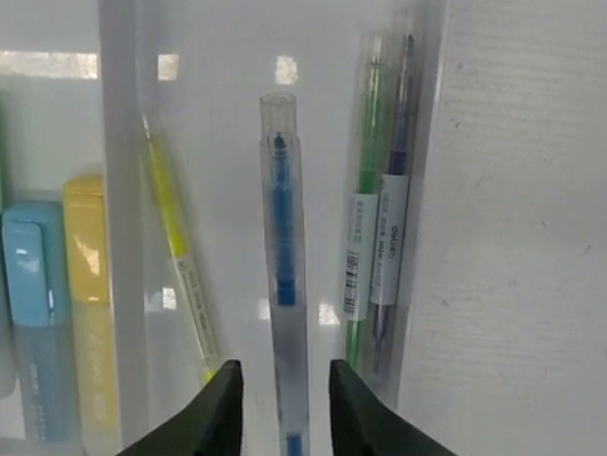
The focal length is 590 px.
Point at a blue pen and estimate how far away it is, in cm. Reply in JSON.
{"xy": [34, 241], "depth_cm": 21.0}
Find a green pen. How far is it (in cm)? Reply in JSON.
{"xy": [374, 104], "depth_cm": 19.8}
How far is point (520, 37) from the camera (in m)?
0.192
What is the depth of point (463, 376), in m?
0.236
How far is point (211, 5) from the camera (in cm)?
19.2
